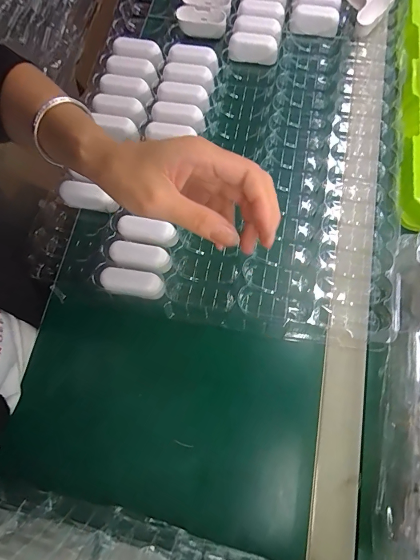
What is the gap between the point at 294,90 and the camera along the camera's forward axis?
17.55 inches

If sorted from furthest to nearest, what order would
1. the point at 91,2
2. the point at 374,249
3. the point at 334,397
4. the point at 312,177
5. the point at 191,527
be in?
1. the point at 91,2
2. the point at 312,177
3. the point at 374,249
4. the point at 334,397
5. the point at 191,527

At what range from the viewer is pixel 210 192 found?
0.275 meters

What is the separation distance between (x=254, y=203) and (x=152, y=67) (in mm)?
323

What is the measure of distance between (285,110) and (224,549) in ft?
1.559

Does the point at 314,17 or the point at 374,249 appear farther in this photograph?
the point at 314,17

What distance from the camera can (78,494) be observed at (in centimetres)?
31.8

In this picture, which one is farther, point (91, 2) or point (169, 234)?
point (91, 2)

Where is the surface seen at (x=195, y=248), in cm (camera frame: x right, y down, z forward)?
(-1.4, -3.5, 38.6)

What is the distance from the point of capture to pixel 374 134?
1.371 ft

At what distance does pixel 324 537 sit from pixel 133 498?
174 mm

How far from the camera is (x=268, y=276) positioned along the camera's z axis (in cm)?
37.4

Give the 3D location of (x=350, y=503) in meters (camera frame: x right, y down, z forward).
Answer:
(0.128, 0.203, 0.306)

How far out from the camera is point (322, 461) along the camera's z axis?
1.064 feet

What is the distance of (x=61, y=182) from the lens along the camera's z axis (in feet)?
1.334

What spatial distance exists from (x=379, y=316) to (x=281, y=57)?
13.84 inches

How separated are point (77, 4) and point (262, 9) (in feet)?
2.191

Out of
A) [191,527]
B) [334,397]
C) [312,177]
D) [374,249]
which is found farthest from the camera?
[312,177]

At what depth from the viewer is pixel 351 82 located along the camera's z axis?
0.439 metres

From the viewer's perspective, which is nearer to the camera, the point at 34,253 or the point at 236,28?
the point at 34,253

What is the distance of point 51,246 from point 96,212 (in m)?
0.063

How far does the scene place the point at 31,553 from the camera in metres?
0.265

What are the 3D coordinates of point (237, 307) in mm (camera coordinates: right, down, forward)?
(30, 29, 368)
